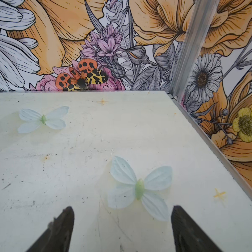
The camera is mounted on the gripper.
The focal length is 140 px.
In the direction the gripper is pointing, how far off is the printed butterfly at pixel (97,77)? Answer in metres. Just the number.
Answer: 0.388
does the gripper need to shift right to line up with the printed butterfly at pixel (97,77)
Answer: No
